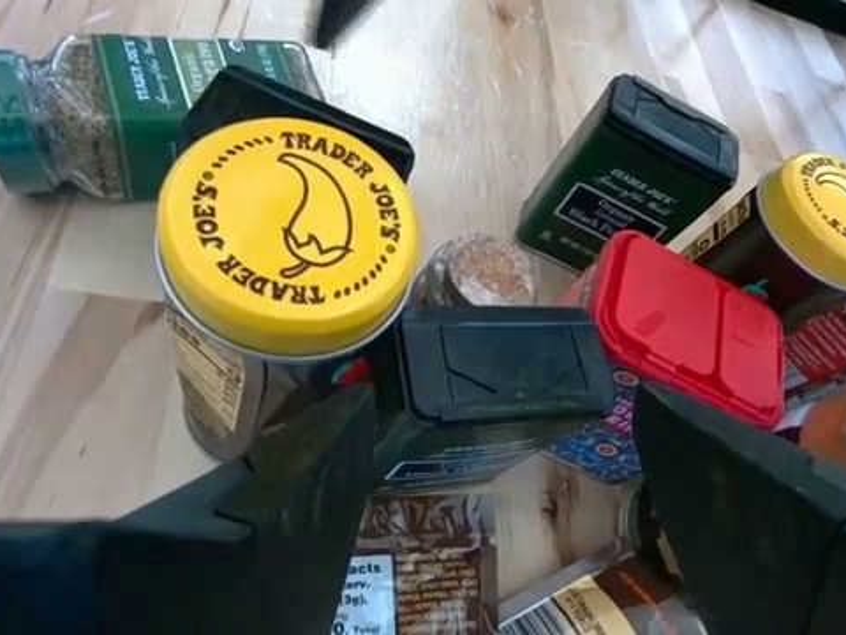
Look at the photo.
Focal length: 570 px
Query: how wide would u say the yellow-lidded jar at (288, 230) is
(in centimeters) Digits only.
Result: 4.5
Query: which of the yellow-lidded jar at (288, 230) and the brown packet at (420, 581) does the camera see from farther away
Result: brown packet
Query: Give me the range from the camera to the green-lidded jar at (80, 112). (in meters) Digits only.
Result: 0.178
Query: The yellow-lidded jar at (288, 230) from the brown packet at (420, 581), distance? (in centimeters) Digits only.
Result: 12.4
